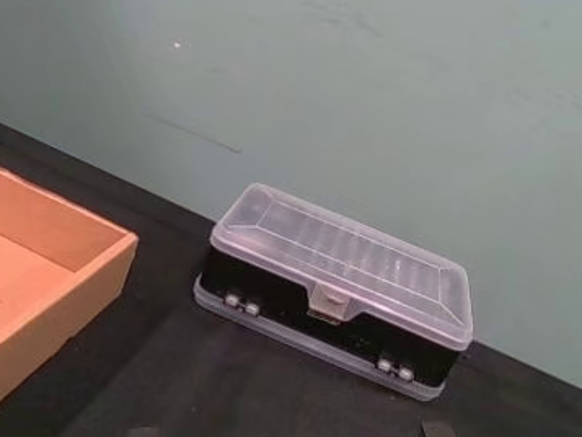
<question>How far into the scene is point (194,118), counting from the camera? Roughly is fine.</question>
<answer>The depth is 741mm.</answer>
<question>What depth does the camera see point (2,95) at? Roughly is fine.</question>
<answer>Around 803mm.</answer>
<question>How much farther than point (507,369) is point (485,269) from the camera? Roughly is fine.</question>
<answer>Point (485,269) is 277mm farther back.</answer>
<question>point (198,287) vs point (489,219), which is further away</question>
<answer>It would be point (489,219).</answer>
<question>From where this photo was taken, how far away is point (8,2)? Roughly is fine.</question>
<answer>Its depth is about 752mm.</answer>
